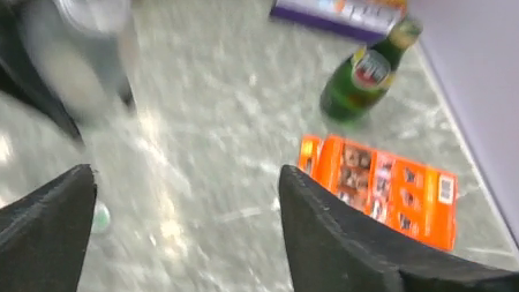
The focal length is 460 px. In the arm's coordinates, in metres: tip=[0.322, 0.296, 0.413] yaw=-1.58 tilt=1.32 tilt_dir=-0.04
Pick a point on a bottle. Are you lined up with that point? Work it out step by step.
Bottle: at (360, 82)
Going straight down, the gripper lands at: (154, 288)
Offset right in the picture ≈ 0.229 m
Offset up in the picture ≈ 0.224 m
Picture right, in the arm's axes = (cos(yaw), sin(yaw)) = (cos(-1.58), sin(-1.58)) = (-0.009, -1.000)
Picture up, in the arm's axes = (-sin(yaw), cos(yaw)) = (1.000, -0.009)
Move = offset right · picture right + offset up · picture up = 0.229 · (-0.009, -1.000) + 0.224 · (1.000, -0.009) = (0.222, -0.231) m
Goal = tip + move = (0.322, 0.296) + (0.222, -0.231) = (0.544, 0.065) m
Distance to move = √(0.222² + (-0.231)²) = 0.320 m
Lined up (within 0.02 m)? 0.320 ≥ 0.02, so no
